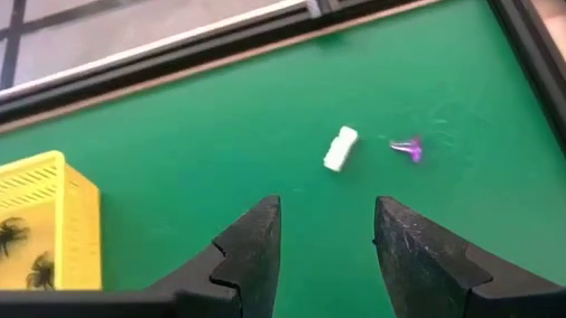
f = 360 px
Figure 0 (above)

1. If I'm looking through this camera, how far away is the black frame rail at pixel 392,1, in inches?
Roughly 11.8 inches.
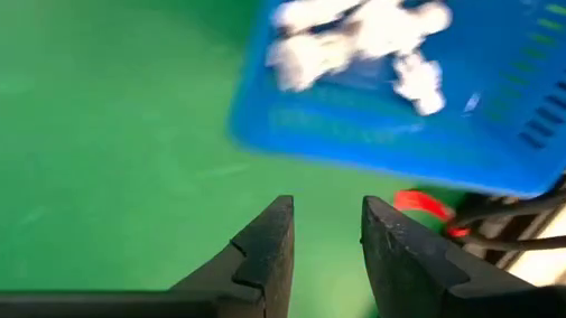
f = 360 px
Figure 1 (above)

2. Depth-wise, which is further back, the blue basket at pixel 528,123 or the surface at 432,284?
The blue basket at pixel 528,123.
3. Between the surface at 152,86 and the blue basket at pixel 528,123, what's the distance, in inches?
Roughly 6.9 inches.
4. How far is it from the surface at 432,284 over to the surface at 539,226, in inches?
Roughly 9.4 inches.
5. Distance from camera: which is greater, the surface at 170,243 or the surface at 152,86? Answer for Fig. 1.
The surface at 170,243.
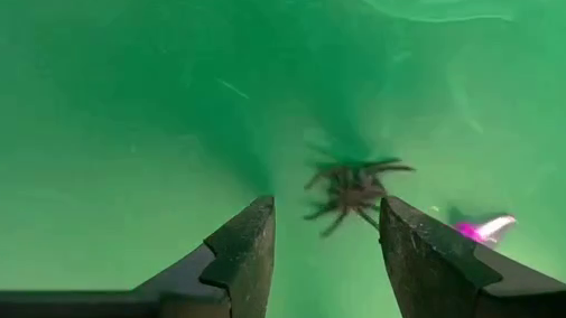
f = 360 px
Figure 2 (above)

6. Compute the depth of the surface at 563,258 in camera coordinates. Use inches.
Roughly 5.2 inches.
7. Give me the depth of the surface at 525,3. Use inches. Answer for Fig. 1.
Roughly 6.5 inches.
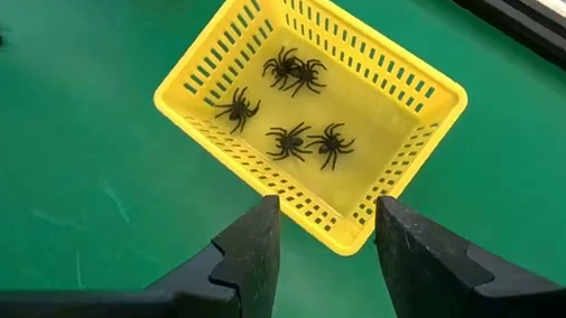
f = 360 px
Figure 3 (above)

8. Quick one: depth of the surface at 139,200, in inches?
Roughly 11.2 inches.
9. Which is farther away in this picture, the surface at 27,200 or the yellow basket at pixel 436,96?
The surface at 27,200.
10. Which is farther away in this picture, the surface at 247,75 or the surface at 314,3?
The surface at 247,75.
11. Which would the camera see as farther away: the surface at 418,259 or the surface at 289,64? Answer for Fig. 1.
The surface at 289,64.
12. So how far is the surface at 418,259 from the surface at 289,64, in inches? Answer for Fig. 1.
Roughly 4.0 inches.
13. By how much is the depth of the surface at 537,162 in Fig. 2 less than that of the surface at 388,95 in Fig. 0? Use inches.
6.7 inches.
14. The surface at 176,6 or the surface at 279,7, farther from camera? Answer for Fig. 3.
The surface at 176,6.
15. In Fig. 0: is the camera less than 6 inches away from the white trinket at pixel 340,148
No.
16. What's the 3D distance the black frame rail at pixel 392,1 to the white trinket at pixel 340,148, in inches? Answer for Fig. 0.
Roughly 5.4 inches.
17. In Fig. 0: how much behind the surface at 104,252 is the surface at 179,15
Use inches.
Roughly 47.5 inches.
